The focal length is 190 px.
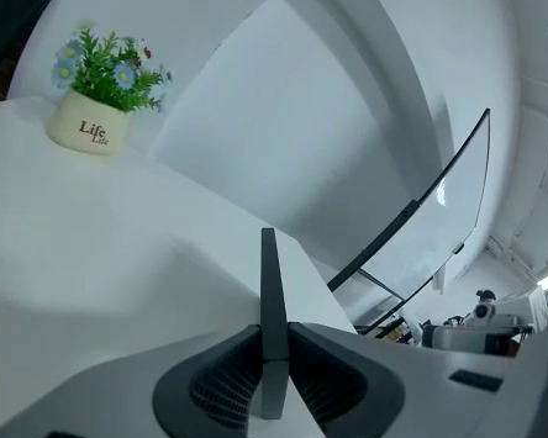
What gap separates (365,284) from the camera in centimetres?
141.3

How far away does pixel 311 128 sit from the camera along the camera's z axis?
62.4cm

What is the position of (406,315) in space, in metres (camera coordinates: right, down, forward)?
(1.348, 0.947, 1.504)

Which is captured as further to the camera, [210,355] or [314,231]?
[314,231]

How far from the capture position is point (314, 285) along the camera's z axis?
42.6cm

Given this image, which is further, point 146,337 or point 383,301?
point 383,301

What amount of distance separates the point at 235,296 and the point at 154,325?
0.107 m

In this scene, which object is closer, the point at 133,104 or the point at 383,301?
the point at 133,104

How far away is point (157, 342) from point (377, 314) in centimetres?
268.6

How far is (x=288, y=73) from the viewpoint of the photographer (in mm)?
502

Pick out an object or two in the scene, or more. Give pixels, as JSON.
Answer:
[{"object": "table", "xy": [21, 253]}, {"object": "flower pot", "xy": [90, 125]}]

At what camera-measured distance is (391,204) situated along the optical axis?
3.241 ft

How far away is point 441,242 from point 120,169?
1.382 meters

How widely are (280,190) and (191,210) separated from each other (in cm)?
45.3

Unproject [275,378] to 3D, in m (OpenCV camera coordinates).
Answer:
(0.002, 0.096, 0.090)

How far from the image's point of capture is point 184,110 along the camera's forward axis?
0.466 meters

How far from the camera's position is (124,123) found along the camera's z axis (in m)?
0.231

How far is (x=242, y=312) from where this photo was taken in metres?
0.201
